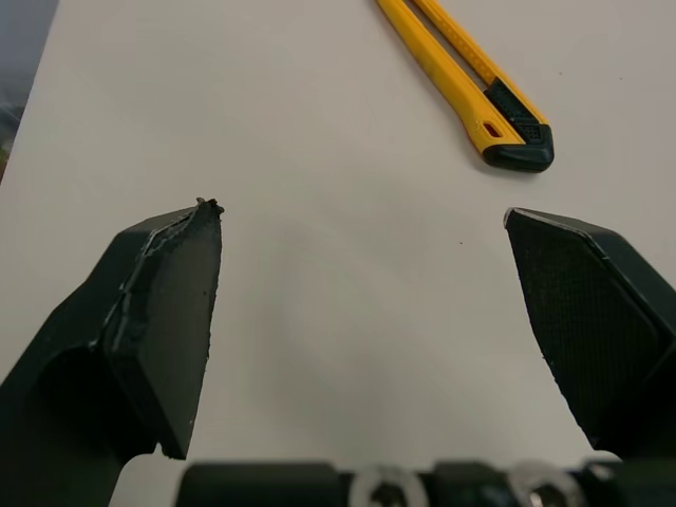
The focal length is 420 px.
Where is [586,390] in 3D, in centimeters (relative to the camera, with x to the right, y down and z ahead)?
(4.2, 2.3, 6.9)

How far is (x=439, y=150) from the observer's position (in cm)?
19.8

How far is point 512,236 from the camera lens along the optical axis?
9.7cm

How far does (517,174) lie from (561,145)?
0.034m

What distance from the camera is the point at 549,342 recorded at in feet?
0.265

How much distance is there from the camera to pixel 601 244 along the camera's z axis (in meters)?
0.067

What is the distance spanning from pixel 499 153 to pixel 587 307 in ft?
0.446

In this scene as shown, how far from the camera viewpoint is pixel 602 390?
0.065m

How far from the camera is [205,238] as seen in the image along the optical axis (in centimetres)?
8.7

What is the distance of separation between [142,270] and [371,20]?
0.235m

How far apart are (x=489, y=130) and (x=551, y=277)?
0.447ft

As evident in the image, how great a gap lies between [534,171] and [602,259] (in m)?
0.140

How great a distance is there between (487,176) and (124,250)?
0.544ft

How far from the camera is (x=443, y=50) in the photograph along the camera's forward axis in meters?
0.218

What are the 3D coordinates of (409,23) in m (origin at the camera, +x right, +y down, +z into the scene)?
(0.039, -0.127, 0.229)

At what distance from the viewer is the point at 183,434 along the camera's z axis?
0.068 metres

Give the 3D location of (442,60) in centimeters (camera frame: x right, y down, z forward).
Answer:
(5.3, -9.9, 21.4)

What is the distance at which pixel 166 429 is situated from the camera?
0.062 meters
